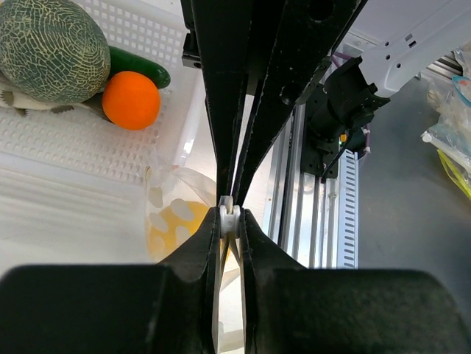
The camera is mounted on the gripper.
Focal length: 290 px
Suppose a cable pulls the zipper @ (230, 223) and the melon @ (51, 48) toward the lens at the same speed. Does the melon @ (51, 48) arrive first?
no
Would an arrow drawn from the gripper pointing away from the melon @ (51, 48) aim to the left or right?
right
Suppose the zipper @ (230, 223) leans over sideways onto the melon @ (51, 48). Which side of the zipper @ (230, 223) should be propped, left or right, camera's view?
left
